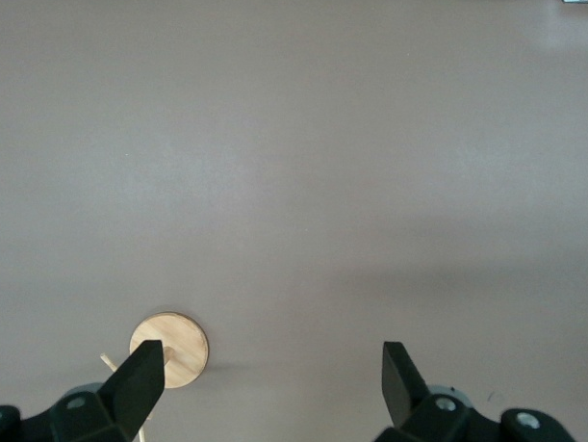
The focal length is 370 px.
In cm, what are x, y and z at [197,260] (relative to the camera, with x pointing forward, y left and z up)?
(63.0, 16.3, -6.7)

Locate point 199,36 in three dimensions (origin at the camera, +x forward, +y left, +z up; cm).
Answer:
(60.5, 15.3, 30.0)

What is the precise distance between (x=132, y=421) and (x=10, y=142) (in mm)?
683

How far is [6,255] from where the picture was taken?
0.64 metres

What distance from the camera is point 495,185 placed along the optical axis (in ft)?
2.00

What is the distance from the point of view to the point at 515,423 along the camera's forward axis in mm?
94

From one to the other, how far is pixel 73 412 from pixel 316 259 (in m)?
0.53

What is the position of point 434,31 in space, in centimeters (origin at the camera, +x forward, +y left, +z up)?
(59.5, -22.5, 30.4)

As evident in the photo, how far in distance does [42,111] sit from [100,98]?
0.10 metres

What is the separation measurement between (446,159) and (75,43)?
63.6 cm

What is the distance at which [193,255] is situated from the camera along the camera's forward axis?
0.63 m

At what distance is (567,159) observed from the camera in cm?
60.4

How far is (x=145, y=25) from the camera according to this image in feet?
1.99

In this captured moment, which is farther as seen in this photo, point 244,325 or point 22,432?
point 244,325

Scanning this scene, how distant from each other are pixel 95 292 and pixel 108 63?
38.4 cm

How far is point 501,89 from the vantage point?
59.9cm

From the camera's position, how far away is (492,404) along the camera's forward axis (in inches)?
25.00

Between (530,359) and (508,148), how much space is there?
1.182 feet

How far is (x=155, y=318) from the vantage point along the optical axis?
0.63 m

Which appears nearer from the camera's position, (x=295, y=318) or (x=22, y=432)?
(x=22, y=432)

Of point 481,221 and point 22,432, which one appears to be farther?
point 481,221
